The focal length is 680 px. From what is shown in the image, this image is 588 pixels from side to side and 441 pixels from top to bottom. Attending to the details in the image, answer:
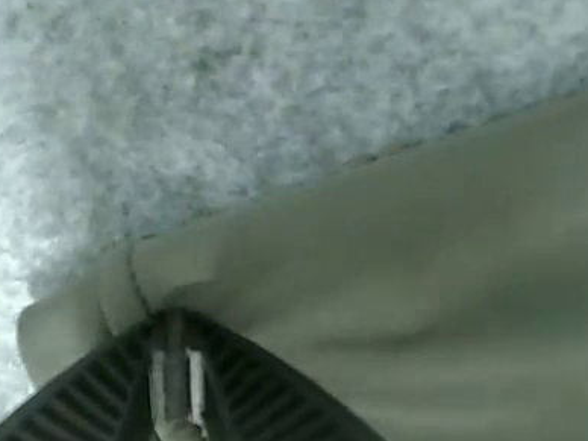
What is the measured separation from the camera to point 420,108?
0.389ft

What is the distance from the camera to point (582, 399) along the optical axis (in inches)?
4.91

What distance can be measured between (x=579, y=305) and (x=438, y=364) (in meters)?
0.025

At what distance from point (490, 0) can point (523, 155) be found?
2.5 centimetres

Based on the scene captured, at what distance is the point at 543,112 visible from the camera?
11.4cm

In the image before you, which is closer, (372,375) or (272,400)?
(272,400)

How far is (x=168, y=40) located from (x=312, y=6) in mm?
24

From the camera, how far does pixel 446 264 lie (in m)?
0.119

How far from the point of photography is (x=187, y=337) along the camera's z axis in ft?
0.390

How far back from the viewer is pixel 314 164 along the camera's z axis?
12.0 centimetres

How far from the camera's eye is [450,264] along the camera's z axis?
0.119 m

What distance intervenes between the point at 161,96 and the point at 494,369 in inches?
2.90

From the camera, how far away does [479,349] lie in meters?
0.122

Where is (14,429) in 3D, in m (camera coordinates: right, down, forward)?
(-0.039, 0.029, 0.092)

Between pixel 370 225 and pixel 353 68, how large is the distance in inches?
1.02

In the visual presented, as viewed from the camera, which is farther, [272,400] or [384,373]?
[384,373]

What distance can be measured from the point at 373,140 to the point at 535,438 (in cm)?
6.0

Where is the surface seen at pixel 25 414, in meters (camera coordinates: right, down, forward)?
(-0.039, 0.028, 0.096)

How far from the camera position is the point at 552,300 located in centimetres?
12.0

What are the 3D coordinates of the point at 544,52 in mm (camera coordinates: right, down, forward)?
(41, -28, 117)
